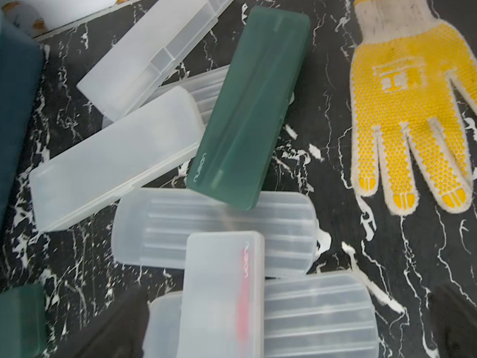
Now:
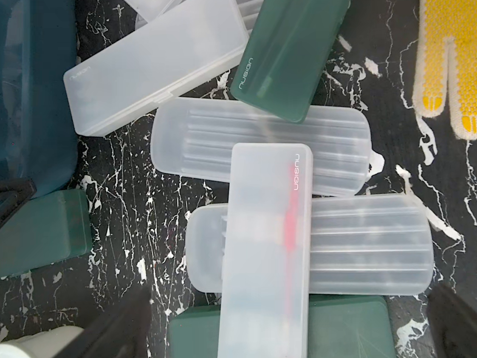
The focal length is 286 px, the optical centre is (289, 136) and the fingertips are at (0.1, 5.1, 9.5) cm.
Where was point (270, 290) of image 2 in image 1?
out of view
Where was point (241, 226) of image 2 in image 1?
[196, 316]
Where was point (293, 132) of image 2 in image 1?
[248, 216]
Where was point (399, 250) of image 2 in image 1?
[350, 328]
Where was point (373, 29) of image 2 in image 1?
[314, 119]
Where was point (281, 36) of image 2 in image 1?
[231, 133]
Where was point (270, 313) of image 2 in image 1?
out of view
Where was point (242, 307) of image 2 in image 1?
out of view
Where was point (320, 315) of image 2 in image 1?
out of view
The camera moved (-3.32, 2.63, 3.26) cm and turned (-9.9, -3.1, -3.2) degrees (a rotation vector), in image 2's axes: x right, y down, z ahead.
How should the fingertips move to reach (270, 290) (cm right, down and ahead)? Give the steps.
In image 1: out of view, so can't triangulate
Depth: about 22.5 cm
Right of the camera: about -1.5 cm
Down from the camera: about 11.3 cm
From the fingertips = (right, down, depth) - fingertips = (-1.5, 11.3, 22.5) - (0.1, 5.1, 9.5) = (-1.6, 6.2, 13.0) cm
Between the fingers? no
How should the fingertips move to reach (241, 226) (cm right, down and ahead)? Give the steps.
In image 1: (196, 316)
Lens distortion: small
Without the rotation = (196, 316) rotated by (9.9, 3.1, 3.2) degrees = (212, 247)
Disparity in x = 212 - 241 = -29 px
Pixels from centre = 212 - 289 = -77 px
Depth = (focal length * move right - pixels from centre * move ahead) / disparity = (286 * (-3.32) - (-77) * 3.26) / (-29) = (-949.52 - (-251.02)) / (-29) = -698.5 / (-29) = 24.1 cm
Right of the camera: about -4.0 cm
Down from the camera: about 7.1 cm
From the fingertips = (right, down, depth) - fingertips = (-4.0, 7.1, 24.1) - (0.1, 5.1, 9.5) = (-4.1, 2.0, 14.6) cm
Between the fingers? no
